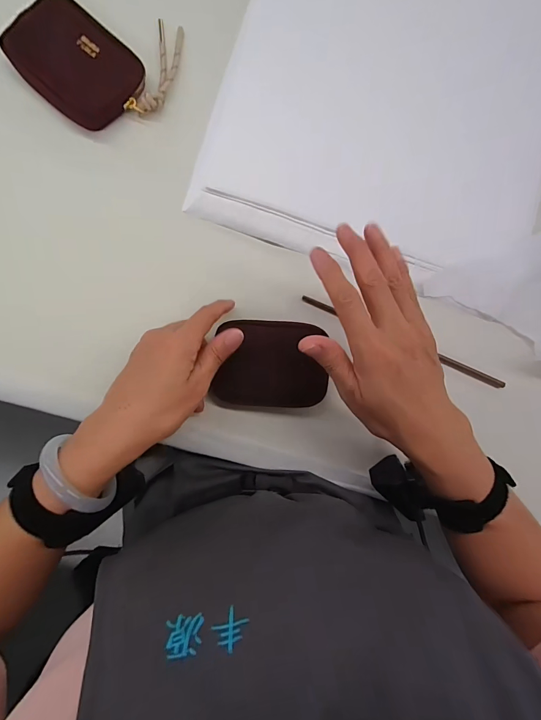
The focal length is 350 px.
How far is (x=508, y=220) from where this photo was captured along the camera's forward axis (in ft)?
1.246

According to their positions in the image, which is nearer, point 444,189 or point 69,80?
point 69,80

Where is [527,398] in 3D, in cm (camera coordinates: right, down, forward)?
(29.1, 4.3, 39.4)

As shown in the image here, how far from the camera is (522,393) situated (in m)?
0.391

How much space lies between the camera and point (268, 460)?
0.371m

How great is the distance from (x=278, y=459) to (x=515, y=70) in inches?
20.05

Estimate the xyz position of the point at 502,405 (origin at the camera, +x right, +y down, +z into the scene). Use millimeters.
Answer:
(264, 52, 395)

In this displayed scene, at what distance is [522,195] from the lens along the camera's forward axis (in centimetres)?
37.9

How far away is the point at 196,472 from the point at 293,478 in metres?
0.102

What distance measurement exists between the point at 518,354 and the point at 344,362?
0.261 meters

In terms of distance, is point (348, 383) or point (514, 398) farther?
point (514, 398)

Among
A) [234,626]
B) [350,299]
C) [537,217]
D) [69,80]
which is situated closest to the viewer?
[234,626]

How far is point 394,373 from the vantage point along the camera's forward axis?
24.1 centimetres

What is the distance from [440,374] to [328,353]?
3.55 inches

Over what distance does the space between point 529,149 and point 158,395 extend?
1.518 feet

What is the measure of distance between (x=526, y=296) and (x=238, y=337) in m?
0.332

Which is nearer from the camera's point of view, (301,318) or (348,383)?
(348,383)

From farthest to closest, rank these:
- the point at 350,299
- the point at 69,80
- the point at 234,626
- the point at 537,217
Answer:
1. the point at 537,217
2. the point at 69,80
3. the point at 350,299
4. the point at 234,626

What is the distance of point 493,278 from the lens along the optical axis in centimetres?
38.9

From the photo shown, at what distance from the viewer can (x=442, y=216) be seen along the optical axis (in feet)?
1.341

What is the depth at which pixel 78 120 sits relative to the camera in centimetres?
32.6

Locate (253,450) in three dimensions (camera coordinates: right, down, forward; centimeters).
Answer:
(-1.8, 9.6, 37.0)

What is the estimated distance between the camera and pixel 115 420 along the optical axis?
25.2 cm
